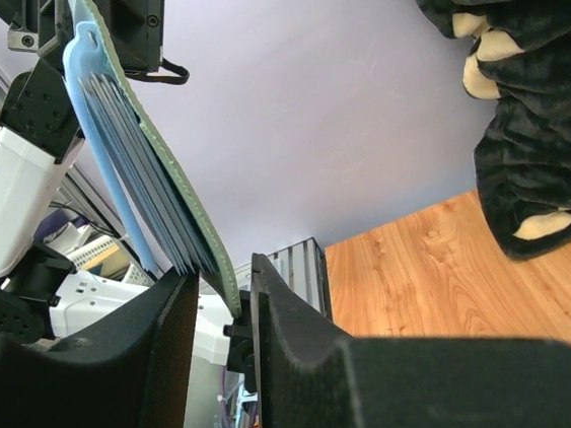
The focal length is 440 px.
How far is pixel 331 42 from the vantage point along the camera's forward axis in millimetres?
613

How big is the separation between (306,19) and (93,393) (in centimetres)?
62.0

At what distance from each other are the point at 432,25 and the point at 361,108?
0.141 metres

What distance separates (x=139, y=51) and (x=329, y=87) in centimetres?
45.6

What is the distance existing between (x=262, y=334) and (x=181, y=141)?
634 millimetres

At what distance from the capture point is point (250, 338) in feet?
1.443

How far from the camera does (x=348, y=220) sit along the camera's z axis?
770 millimetres

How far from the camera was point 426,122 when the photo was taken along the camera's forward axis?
2.212 feet

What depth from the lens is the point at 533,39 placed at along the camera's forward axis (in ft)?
1.511

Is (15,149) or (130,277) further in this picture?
(130,277)

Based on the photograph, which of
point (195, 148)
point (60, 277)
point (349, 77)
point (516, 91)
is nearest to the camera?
point (60, 277)

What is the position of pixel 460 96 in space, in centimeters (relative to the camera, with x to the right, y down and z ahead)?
(25.2, -17.0, 65.4)

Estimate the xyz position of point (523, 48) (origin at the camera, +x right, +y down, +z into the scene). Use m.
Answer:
(0.246, -0.172, 0.474)

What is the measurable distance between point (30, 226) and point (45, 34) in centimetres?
23.4

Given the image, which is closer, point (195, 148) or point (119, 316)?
point (119, 316)

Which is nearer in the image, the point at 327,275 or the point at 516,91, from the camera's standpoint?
the point at 516,91

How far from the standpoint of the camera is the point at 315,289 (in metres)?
0.682

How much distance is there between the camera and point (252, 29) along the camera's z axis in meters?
0.603

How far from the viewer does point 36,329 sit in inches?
16.83

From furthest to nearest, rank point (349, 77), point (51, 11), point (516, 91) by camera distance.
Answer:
point (349, 77) > point (516, 91) > point (51, 11)

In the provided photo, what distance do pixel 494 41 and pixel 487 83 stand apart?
0.059 m

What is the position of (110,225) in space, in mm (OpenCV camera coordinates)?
(-310, 21, 744)

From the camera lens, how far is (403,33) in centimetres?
60.7
